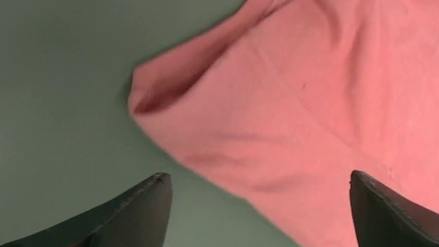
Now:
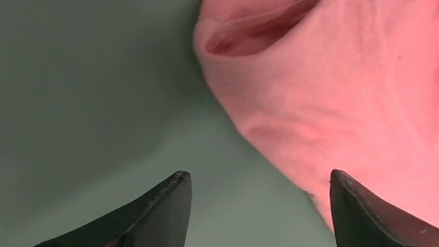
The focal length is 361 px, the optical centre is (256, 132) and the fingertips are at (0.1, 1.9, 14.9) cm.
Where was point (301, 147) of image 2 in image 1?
[231, 165]
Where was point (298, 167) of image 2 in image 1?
[233, 182]
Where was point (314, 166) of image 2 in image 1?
[247, 179]
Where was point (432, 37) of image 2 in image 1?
[329, 65]
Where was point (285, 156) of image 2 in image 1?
[220, 175]
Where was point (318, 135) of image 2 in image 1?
[244, 154]
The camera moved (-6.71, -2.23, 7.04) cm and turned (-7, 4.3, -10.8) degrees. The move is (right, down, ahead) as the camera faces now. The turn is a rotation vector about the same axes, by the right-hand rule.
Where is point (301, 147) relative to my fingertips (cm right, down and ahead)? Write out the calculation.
In image 1: (231, 165)
Lens distortion: small
With the camera's turn undone = (231, 165) rotated by (7, -4.3, 10.8) degrees = (202, 113)
Disparity in x = 202 - 301 = -99 px
Pixels from centre = 202 - 256 = -54 px
Depth = (focal length * move right - pixels from centre * move ahead) / disparity = (361 * (-6.71) - (-54) * 7.04) / (-99) = (-2422.31 - (-380.16)) / (-99) = -2042.15 / (-99) = 20.6 cm
Right of the camera = (x - centre x) * depth / focal length = (301 - 256) * 20.6 / 361 = 2.6 cm
Down from the camera = (y - centre y) * depth / focal length = (147 - 132) * 20.6 / 361 = 0.9 cm
Offset = (right, down, depth) - fingertips = (2.6, 0.9, 20.6) - (0.1, 1.9, 14.9) = (2.5, -1.0, 5.7) cm
Between the fingers? no
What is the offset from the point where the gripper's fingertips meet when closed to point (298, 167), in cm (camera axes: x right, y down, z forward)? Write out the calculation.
In image 1: (233, 182)
Lens distortion: small
With the camera's turn undone = (233, 182) rotated by (7, -4.3, 10.8) degrees = (201, 130)
Disparity in x = 201 - 298 = -97 px
Pixels from centre = 201 - 256 = -55 px
Depth = (focal length * move right - pixels from centre * move ahead) / disparity = (361 * (-6.71) - (-55) * 7.04) / (-97) = (-2422.31 - (-387.2)) / (-97) = -2035.11 / (-97) = 21.0 cm
Right of the camera = (x - centre x) * depth / focal length = (298 - 256) * 21.0 / 361 = 2.4 cm
Down from the camera = (y - centre y) * depth / focal length = (167 - 132) * 21.0 / 361 = 2.0 cm
Offset = (right, down, depth) - fingertips = (2.4, 2.0, 21.0) - (0.1, 1.9, 14.9) = (2.3, 0.1, 6.1) cm
Between the fingers? no
